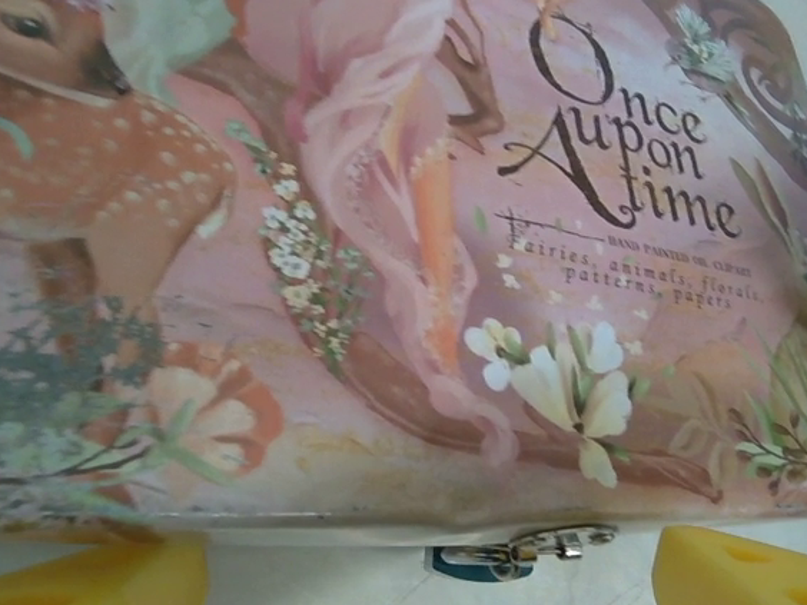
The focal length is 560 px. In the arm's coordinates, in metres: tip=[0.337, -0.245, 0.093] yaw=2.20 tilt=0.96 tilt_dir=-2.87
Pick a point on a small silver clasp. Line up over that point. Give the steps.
Small silver clasp: at (551, 541)
Spot straight below the gripper: (430, 557)
Gap right in the picture: about 0.025 m
Gap up in the picture: about 0.003 m
Picture right, in the arm's axes = (cos(yaw), sin(yaw)) = (cos(2.20), sin(2.20)) = (-0.589, 0.808)
Picture up, in the arm's axes = (-sin(yaw), cos(yaw)) = (-0.808, -0.589)
Move = gap right * picture right + gap up * picture up = 0.025 * (-0.589, 0.808) + 0.003 * (-0.808, -0.589) = (-0.017, 0.018) m
New position = tip + move = (0.337, -0.245) + (-0.017, 0.018) = (0.320, -0.227) m
Distance to move = sqrt((-0.017)^2 + 0.018^2) = 0.025 m
Lined up before the move (within 0.02 m)? 0.025 >= 0.02, so no
